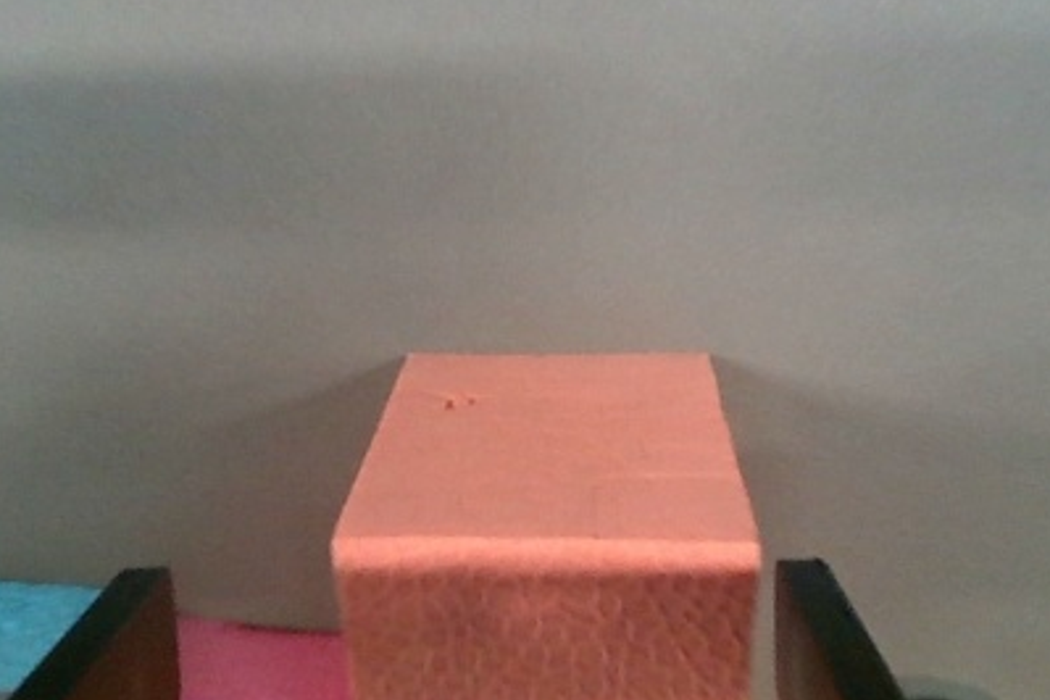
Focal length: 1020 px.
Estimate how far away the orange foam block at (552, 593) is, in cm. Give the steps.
Actual size ≈ 5.7 cm
Endpoints: (340, 593), (753, 593)
Apparent size = 753 - 340 = 413 px
Depth = focal length × actual size / apparent size = 1020 × 5.7 / 413 = 14.1 cm
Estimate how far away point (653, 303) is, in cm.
19.6
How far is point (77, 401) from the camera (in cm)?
21.0
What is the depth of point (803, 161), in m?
0.19
